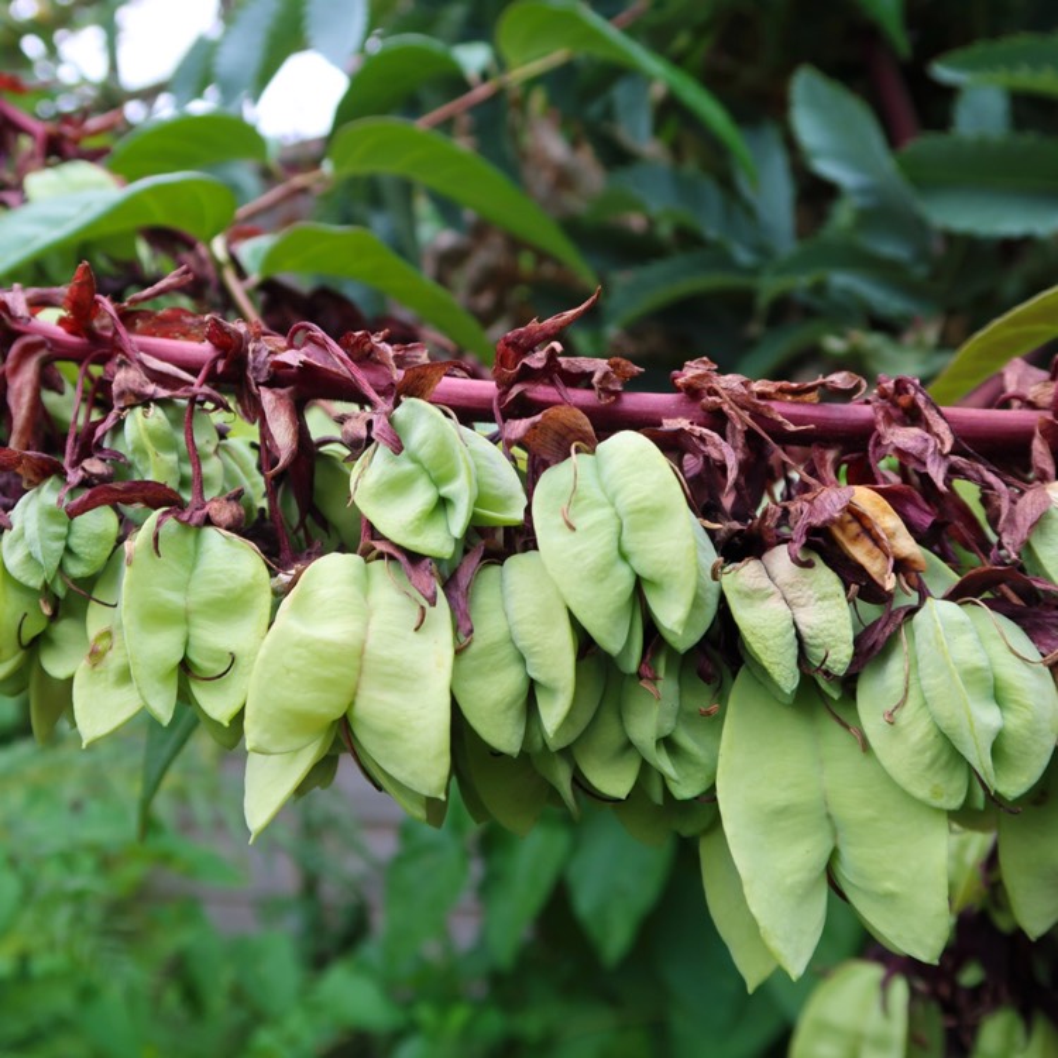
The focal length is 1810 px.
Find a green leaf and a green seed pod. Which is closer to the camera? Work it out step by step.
Green leaf: pixel (452, 179), depth ~ 46.8 cm
Green seed pod: pixel (405, 683), depth ~ 25.3 cm
Compare the depths: 25.3 < 46.8
Closer to the camera: green seed pod
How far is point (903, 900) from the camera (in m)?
0.257
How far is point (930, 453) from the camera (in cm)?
26.9
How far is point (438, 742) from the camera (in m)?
0.249
